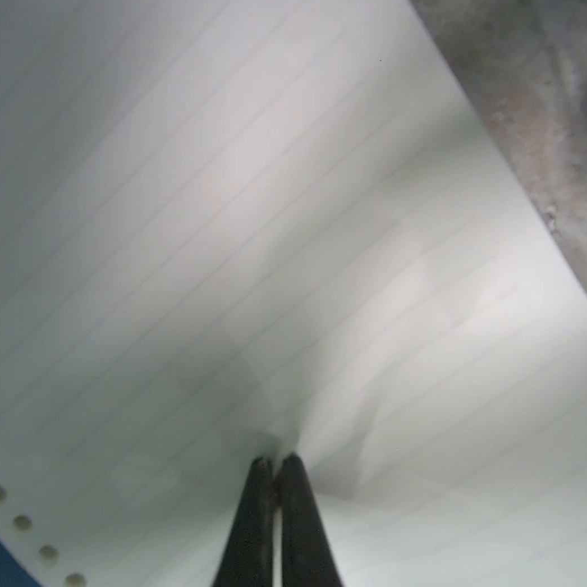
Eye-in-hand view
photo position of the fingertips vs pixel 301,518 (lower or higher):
Higher.
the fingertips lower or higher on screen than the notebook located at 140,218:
Lower.
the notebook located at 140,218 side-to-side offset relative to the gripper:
3.0 cm to the left.
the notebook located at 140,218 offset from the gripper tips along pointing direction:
1.6 cm.
